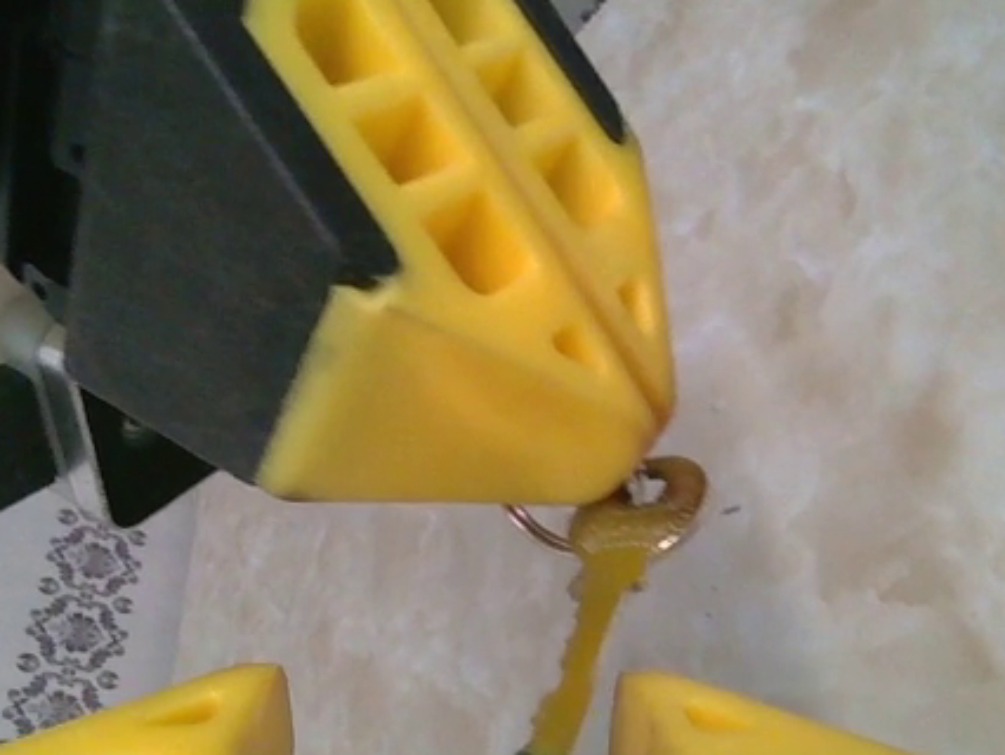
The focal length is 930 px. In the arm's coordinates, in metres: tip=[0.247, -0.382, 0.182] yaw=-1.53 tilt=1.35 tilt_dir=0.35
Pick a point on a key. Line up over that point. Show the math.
Key: pixel (602, 595)
Spot straight below the gripper: right of the picture
Error right in the picture ≈ 0.009 m, after correcting for the viewing angle (in raw pixels, the point is left of the landing spot)
Error up in the picture ≈ 0.015 m
Picture right, in the arm's axes = (cos(yaw), sin(yaw)) = (cos(-1.53), sin(-1.53)) = (0.041, -0.999)
Picture up, in the arm's axes = (-sin(yaw), cos(yaw)) = (0.999, 0.041)
Move = error right × picture right + error up × picture up = 0.009 × (0.041, -0.999) + 0.015 × (0.999, 0.041) = (0.015, -0.008) m
Goal = tip + move = (0.247, -0.382) + (0.015, -0.008) = (0.262, -0.390) m
Length of the move = √(0.015² + (-0.008)²) = 0.017 m
Lined up already (within 0.02 m)? 0.017 < 0.02, so yes
